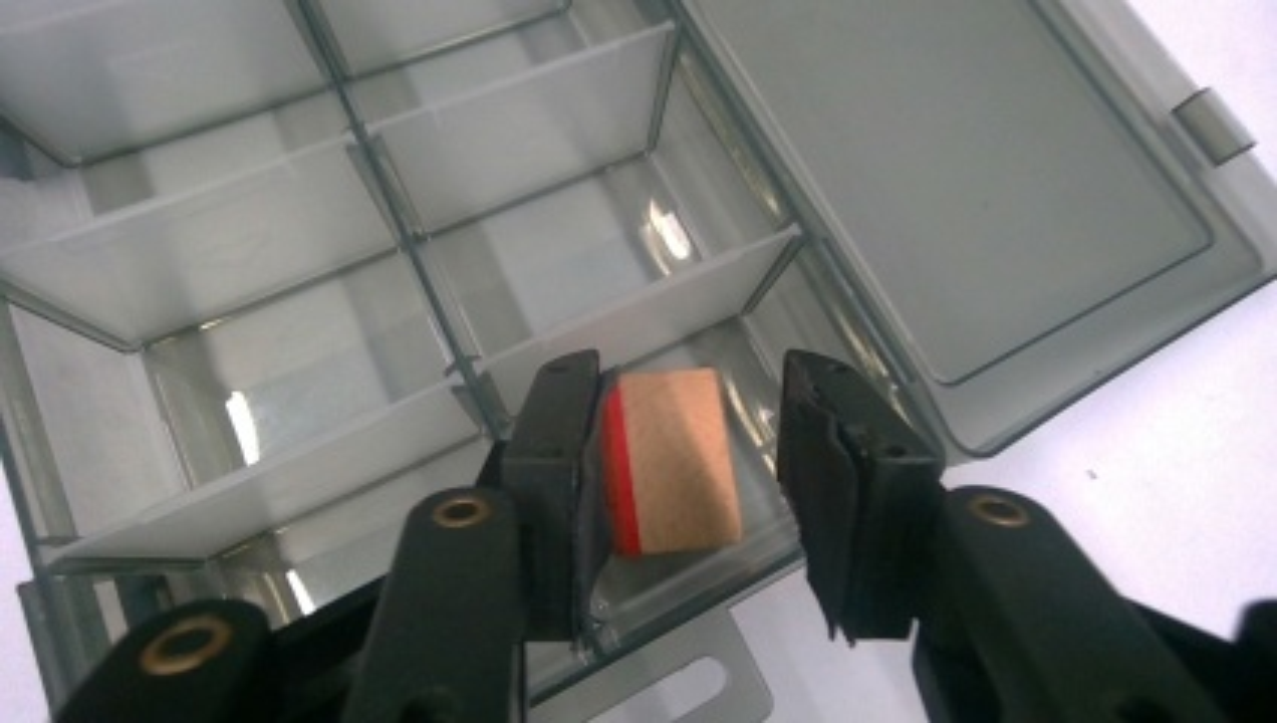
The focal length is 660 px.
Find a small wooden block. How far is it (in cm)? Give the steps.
Position in the image: (667, 456)
Edge pixels: (655, 376), (679, 549)
Span in the image = sqrt((679 - 655)^2 + (549 - 376)^2) = 175 px
Actual span ≈ 2.4 cm
Distance = focal length * actual span / span in the image = 660 * 2.4 / 175 = 9.1 cm
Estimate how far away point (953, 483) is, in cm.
15.0
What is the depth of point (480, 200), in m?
0.149
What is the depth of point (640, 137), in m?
0.156
